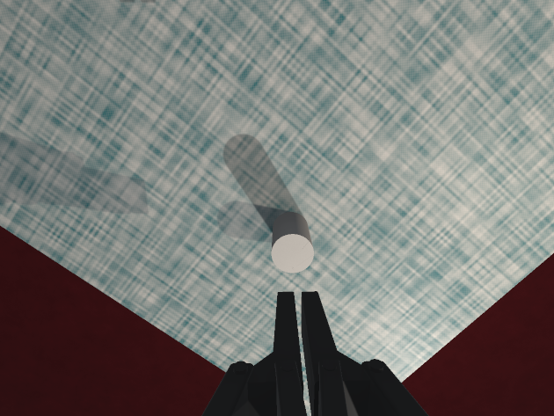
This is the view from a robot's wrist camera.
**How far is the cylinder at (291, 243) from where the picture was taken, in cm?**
22.7 centimetres

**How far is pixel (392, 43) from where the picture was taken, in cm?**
23.4 centimetres

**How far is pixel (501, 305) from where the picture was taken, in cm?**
117.6 centimetres

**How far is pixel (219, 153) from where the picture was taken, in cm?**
25.8 centimetres

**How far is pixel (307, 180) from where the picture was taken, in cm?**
26.3 centimetres

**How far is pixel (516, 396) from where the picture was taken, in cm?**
129.4 centimetres

